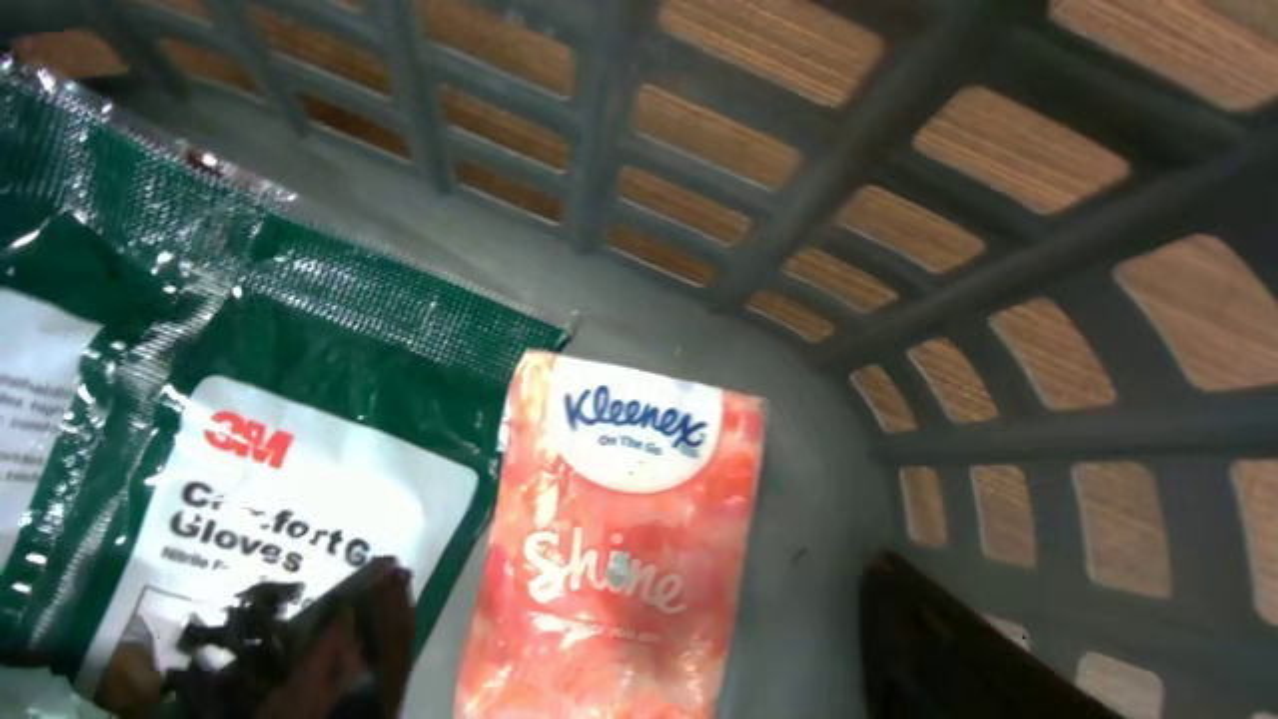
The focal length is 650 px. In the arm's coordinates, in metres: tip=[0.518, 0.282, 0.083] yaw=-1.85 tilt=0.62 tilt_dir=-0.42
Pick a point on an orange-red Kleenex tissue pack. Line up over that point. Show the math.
Orange-red Kleenex tissue pack: pixel (622, 530)
Going straight down, the gripper lands at: (618, 557)
Error right in the picture ≈ 0.001 m
Error up in the picture ≈ 0.004 m
Picture right, in the arm's axes = (cos(yaw), sin(yaw)) = (cos(-1.85), sin(-1.85)) = (-0.276, -0.961)
Picture up, in the arm's axes = (-sin(yaw), cos(yaw)) = (0.961, -0.276)
Move = error right · picture right + error up · picture up = 0.001 · (-0.276, -0.961) + 0.004 · (0.961, -0.276) = (0.004, -0.002) m
New position = tip + move = (0.518, 0.282) + (0.004, -0.002) = (0.522, 0.280) m
Length of the move = √(0.004² + (-0.002)²) = 0.004 m
Already lined up (within 0.02 m)? 0.004 < 0.02, so yes
